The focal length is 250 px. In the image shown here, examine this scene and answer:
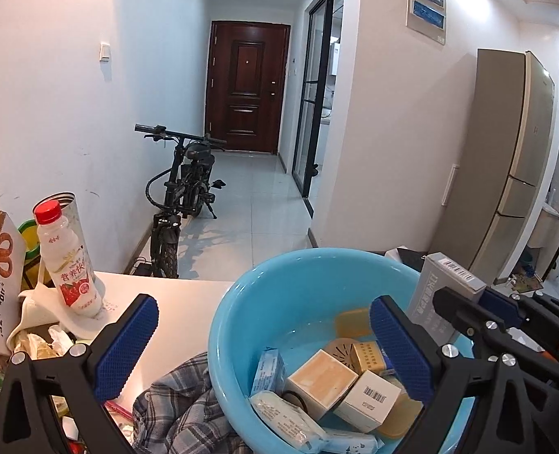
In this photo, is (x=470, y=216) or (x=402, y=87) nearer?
(x=402, y=87)

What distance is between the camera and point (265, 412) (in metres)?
0.17

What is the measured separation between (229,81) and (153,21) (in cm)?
228.0

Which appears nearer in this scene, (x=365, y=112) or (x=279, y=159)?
(x=365, y=112)

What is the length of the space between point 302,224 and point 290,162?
1314mm

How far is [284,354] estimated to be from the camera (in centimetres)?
30.8

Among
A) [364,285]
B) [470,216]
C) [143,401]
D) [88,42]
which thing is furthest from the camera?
[470,216]

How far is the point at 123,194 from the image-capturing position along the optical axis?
122.9 cm

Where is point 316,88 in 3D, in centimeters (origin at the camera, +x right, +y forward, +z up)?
(37.1, 210.9, 130.5)

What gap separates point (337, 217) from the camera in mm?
1588

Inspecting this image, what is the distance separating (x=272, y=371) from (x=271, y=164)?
3.47 meters

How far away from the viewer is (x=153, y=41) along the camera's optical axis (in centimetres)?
119.5

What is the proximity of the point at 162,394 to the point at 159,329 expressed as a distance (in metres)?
0.12

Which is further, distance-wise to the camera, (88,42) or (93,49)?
(93,49)

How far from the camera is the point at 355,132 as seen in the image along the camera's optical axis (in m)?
1.31

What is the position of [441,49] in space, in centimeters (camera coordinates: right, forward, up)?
(104.9, 103.1, 110.0)

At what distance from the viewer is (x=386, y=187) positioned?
4.937 ft

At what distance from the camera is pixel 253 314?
27.1cm

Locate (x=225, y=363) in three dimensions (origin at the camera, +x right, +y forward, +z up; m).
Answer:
(-0.043, 0.182, -0.113)

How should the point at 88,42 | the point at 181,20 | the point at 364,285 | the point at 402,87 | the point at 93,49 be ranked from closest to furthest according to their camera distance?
the point at 364,285 < the point at 88,42 < the point at 93,49 < the point at 402,87 < the point at 181,20

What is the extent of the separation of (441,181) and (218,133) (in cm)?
316.6

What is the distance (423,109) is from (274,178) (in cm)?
205.0

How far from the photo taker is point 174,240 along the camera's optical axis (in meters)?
1.19
